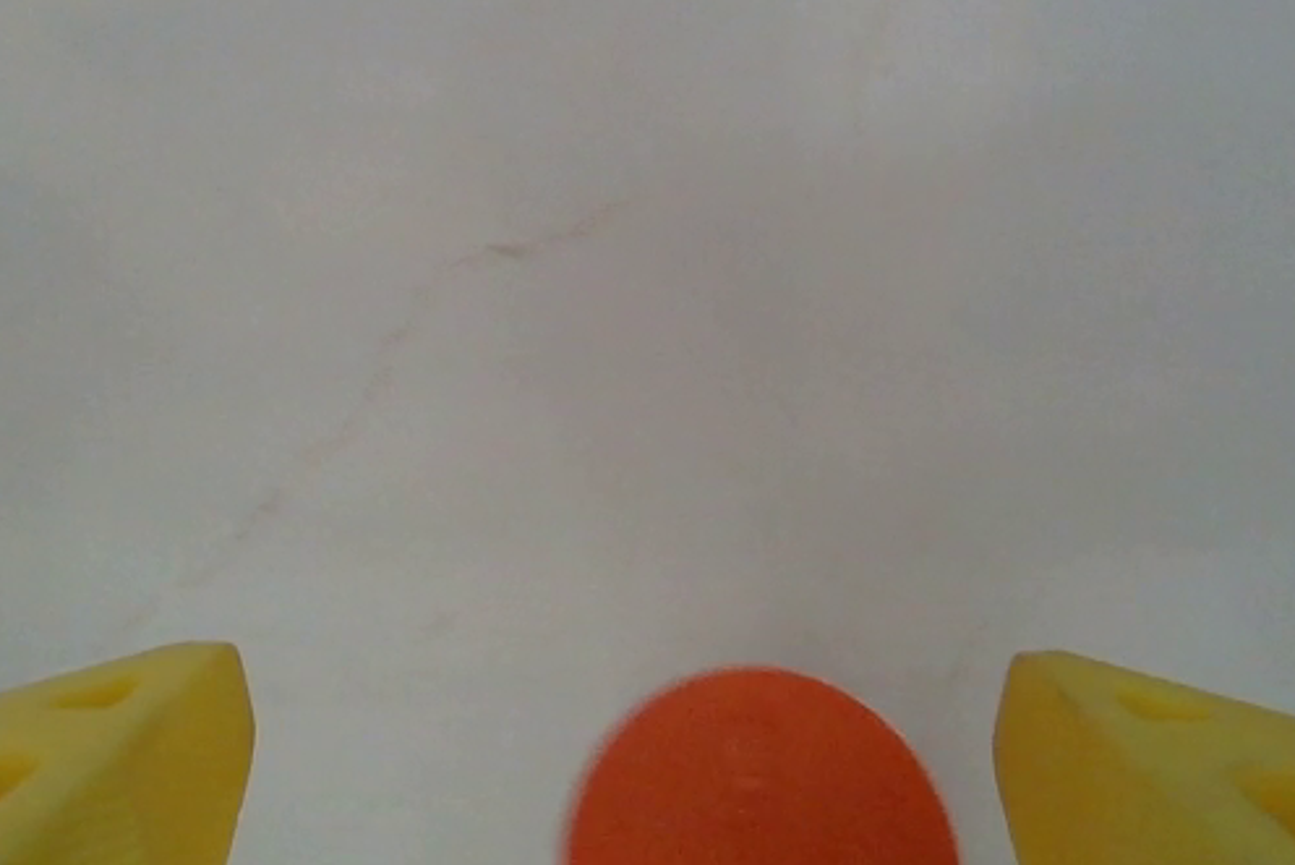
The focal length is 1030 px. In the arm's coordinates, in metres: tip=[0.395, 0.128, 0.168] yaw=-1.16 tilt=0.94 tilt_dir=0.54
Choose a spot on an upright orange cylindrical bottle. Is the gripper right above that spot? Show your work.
Upright orange cylindrical bottle: pixel (763, 814)
Spot straight below the gripper: (679, 741)
Error right in the image ≈ 0.010 m
Error up in the image ≈ -0.009 m
Image right, in the arm's axes = (cos(yaw), sin(yaw)) = (cos(-1.16), sin(-1.16)) = (0.399, -0.917)
Image up, in the arm's axes = (-sin(yaw), cos(yaw)) = (0.917, 0.399)
Move = error right · image right + error up · image up = 0.010 · (0.399, -0.917) + (-0.009) · (0.917, 0.399) = (-0.004, -0.013) m
Target = tip + move = (0.395, 0.128) + (-0.004, -0.013) = (0.391, 0.115) m
Distance to move = √((-0.004)² + (-0.013)²) = 0.014 m
Lined up (within 0.02 m)? 0.014 < 0.02, so yes
